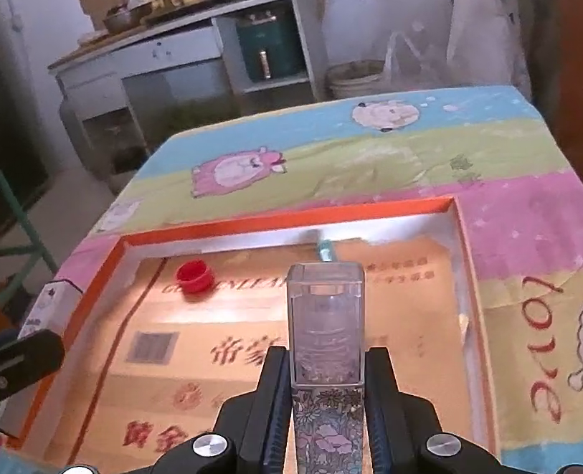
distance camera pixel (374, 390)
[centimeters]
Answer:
9.4
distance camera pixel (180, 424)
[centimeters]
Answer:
25.6
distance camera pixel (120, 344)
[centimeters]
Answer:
32.4
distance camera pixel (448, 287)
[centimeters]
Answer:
28.5
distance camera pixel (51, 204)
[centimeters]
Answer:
239.7
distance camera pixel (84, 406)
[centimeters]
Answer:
28.5
